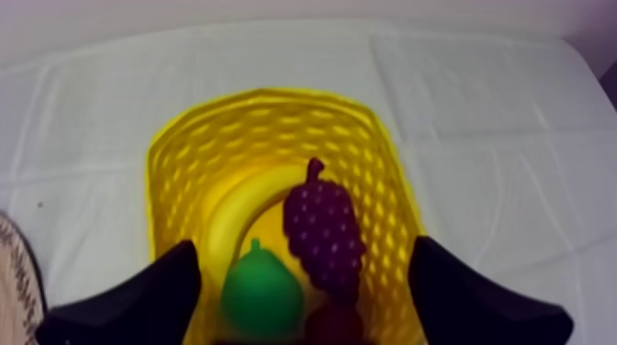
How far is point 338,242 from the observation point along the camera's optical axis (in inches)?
11.14

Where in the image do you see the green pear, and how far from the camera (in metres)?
(261,293), 0.239 metres

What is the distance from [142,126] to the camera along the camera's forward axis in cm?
36.0

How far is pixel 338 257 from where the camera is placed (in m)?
0.280

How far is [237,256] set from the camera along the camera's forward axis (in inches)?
11.02

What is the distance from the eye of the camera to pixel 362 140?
0.971 ft

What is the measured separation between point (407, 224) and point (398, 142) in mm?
154

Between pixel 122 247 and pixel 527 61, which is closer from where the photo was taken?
pixel 122 247

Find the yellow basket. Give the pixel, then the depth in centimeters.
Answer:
(265, 94), 27.1 centimeters

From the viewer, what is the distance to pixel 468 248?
0.340 metres

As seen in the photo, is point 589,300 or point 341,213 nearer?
point 341,213

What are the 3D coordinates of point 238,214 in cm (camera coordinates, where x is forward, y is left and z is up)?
(29.2, 6.7, -3.3)

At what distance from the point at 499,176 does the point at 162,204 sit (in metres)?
0.359

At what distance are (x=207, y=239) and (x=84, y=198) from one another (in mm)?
160

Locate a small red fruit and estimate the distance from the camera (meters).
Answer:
(335,324), 0.267 meters

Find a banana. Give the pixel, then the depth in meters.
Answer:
[235, 216], 0.289 meters

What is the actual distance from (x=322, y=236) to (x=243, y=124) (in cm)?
11.0

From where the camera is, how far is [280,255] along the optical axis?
12.39 inches

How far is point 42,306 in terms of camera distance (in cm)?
24.9

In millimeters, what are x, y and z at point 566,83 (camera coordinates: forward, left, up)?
(498, -430, 158)

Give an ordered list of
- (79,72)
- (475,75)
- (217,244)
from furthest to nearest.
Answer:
(475,75)
(79,72)
(217,244)
